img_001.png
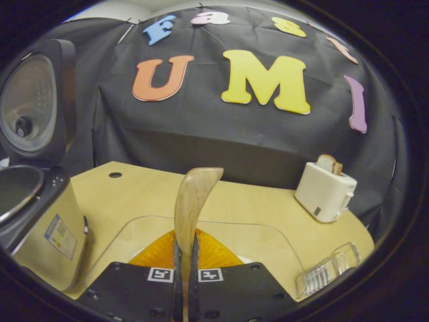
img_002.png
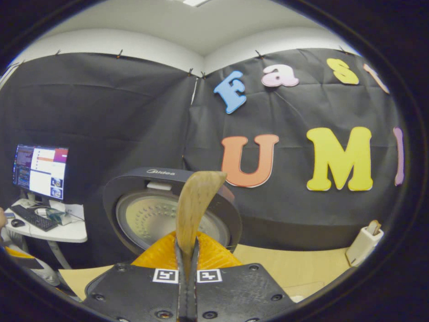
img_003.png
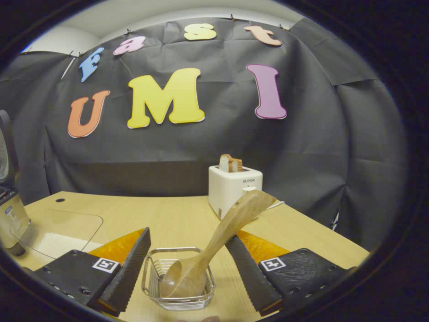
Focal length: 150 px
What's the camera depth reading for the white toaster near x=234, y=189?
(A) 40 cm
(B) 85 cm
(A)
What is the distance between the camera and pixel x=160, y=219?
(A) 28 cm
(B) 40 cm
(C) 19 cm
(B)
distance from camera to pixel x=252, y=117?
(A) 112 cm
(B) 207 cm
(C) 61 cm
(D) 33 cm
(C)
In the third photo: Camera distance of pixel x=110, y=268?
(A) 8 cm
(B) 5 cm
(B)
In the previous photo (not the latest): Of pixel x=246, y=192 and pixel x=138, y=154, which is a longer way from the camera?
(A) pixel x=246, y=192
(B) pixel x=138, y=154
(B)
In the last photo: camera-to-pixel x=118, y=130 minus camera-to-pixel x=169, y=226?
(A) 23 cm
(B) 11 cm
(A)
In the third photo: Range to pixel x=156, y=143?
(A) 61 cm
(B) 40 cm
(A)
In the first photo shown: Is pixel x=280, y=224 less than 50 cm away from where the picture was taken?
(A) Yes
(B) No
(A)
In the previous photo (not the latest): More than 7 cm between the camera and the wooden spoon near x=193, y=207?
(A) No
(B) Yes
(B)
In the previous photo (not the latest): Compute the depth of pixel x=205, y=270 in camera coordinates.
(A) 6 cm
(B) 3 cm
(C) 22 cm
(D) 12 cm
(A)
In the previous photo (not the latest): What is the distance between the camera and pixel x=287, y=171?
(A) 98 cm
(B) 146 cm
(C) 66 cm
(C)
